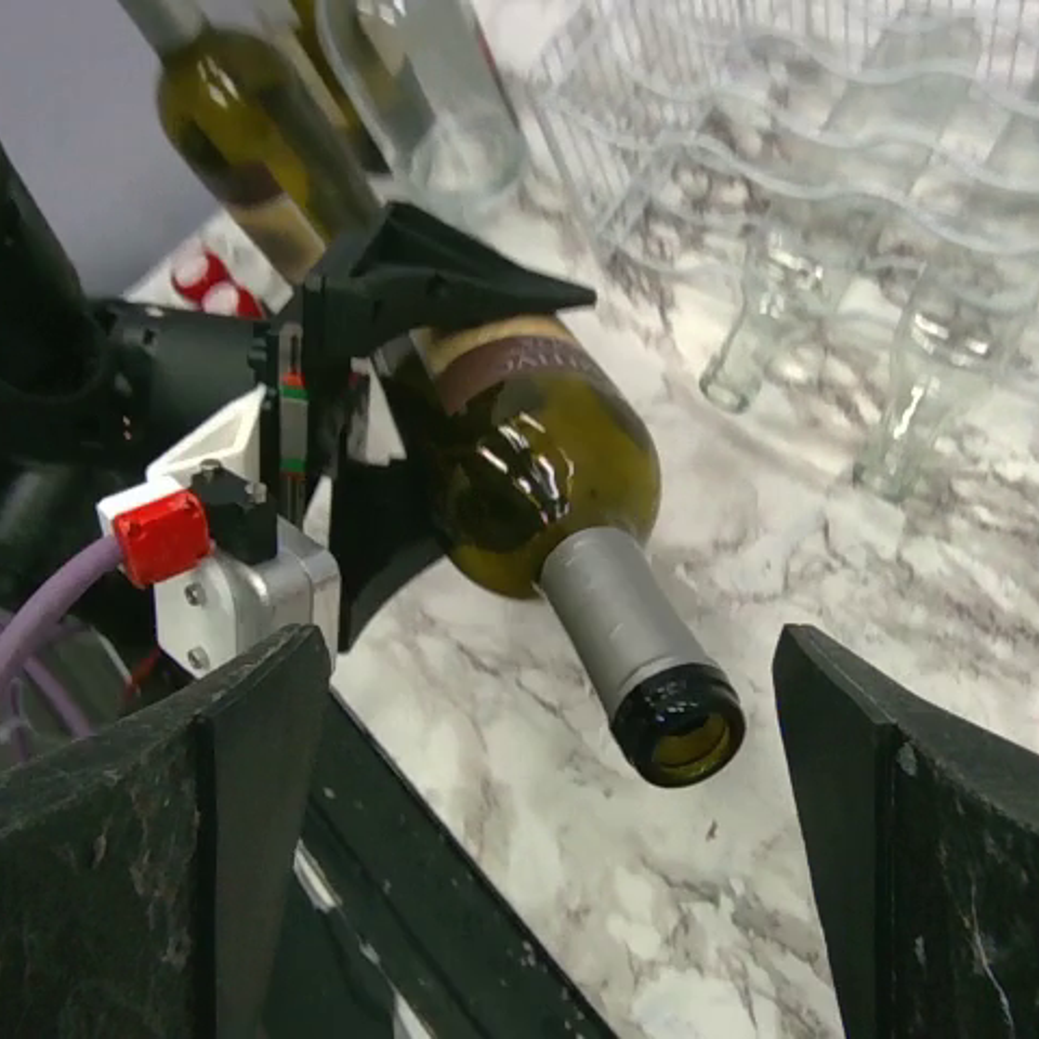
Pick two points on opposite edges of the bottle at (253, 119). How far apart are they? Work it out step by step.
Actual size ≈ 7.3 cm
Endpoints: (182, 156), (311, 89)
Size in pixels = √((311 − 182)² + (156 − 89)²) = 145 px
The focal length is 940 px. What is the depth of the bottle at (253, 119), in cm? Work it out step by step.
Depth = focal length × actual size / size in pixels = 940 × 7.3 / 145 = 47.3 cm
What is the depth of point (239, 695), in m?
0.11
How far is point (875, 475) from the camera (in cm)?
48.9
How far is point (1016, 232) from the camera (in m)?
0.53
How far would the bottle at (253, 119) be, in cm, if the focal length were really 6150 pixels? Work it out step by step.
Depth = focal length × actual size / size in pixels = 6150 × 7.3 / 145 = 309.6 cm
